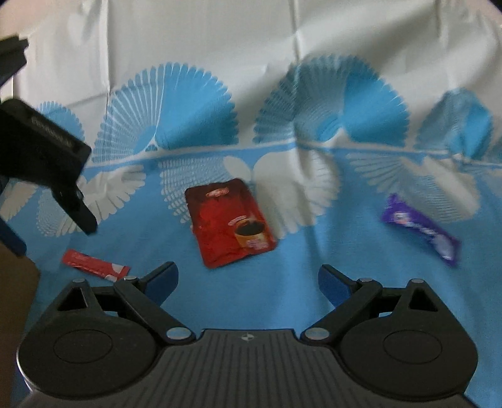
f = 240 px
<question>To grasp the red coffee sachet at (231, 228), what opening width is needed? (Unit: m)</question>
<answer>About 0.078 metres.</answer>
<question>Find the depth of the red coffee sachet at (231, 228). (Unit: m)</question>
<answer>About 0.248 metres.</answer>
<question>Which is nearer to the camera, would you say: the purple sweet or the cloth at (335, 106)?</question>
<answer>The purple sweet.</answer>
